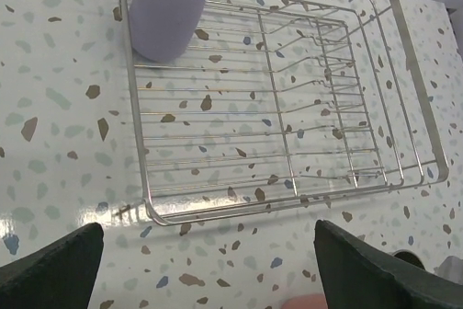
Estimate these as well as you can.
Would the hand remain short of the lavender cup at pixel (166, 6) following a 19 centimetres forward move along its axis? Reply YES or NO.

YES

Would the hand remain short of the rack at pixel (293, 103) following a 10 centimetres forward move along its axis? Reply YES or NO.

YES

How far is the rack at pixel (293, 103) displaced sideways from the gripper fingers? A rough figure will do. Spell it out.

right: eleven centimetres

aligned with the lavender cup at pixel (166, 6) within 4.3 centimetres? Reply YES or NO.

NO

